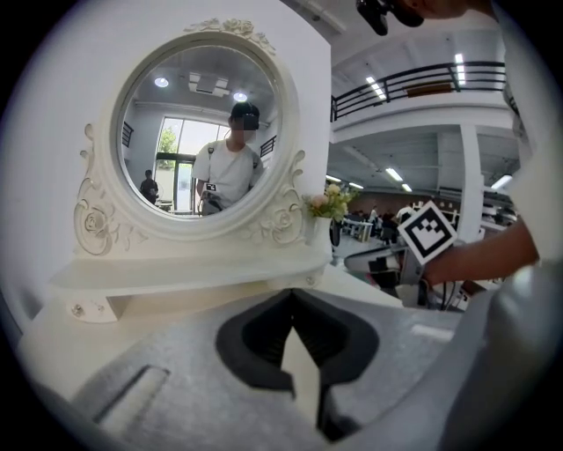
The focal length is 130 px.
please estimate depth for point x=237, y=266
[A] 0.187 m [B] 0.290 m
[B]
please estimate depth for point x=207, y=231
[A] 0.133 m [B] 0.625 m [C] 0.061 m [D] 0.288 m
[D]
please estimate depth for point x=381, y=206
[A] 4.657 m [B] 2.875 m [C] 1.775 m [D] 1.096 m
[A]
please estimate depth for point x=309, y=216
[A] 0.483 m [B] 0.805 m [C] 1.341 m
[A]
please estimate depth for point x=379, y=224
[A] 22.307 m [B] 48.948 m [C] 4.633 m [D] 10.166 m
[C]
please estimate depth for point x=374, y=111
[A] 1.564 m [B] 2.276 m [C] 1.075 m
[A]
